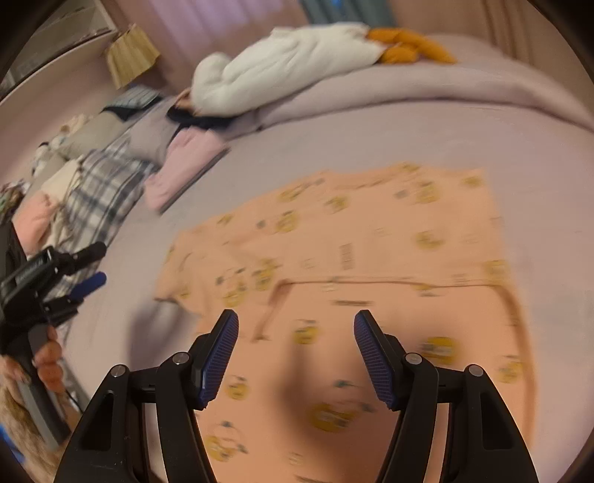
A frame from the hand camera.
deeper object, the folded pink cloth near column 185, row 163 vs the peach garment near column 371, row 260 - The folded pink cloth.
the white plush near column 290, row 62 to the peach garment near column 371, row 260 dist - 0.496 m.
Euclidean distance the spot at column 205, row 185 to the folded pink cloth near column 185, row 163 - 0.099 m.
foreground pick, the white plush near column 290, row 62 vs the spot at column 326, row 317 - The spot at column 326, row 317.
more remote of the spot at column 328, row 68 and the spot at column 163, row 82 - The spot at column 163, row 82.
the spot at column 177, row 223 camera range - 0.429 m.
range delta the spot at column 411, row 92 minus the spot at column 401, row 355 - 0.289 m.
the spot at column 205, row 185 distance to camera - 0.486 m.
